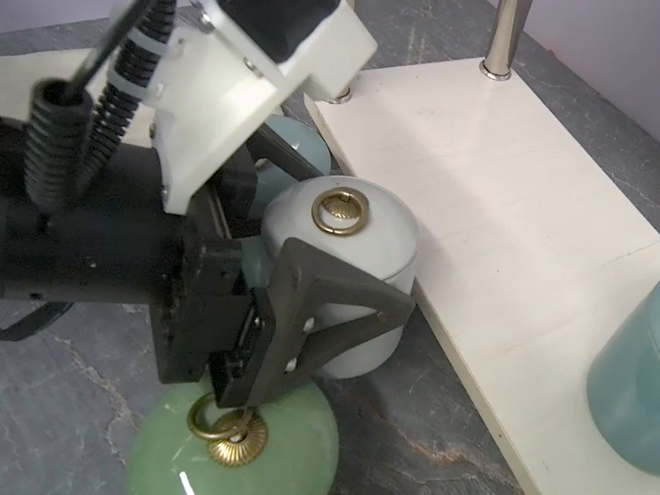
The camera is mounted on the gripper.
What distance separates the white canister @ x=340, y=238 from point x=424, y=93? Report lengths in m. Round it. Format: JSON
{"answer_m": 0.23}
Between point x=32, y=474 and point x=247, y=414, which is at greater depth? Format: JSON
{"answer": "point x=32, y=474"}
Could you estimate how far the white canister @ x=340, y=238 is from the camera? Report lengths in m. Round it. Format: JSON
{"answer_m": 0.22}
